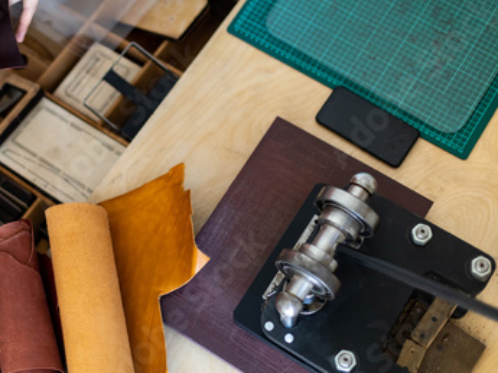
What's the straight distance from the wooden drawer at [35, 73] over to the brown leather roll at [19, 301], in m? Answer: roughly 0.72 meters
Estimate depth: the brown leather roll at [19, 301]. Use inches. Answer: roughly 44 inches
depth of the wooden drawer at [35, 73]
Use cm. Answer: roughly 177 centimeters
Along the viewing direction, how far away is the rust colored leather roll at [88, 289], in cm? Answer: roughly 110 centimeters
